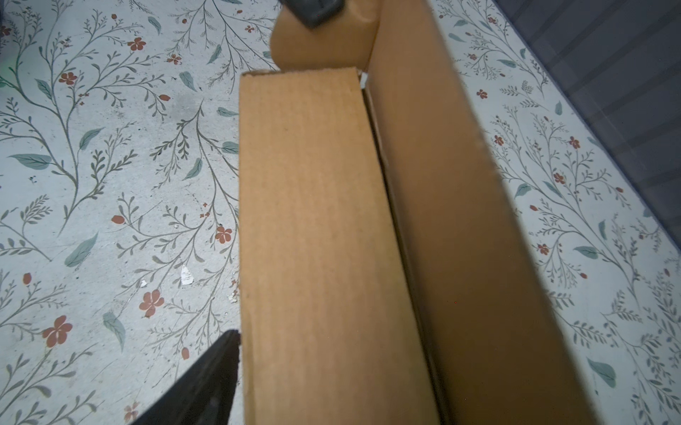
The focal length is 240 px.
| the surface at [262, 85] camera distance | 90 millimeters. |
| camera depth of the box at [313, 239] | 70 millimeters. |
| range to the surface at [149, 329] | 192 millimeters. |
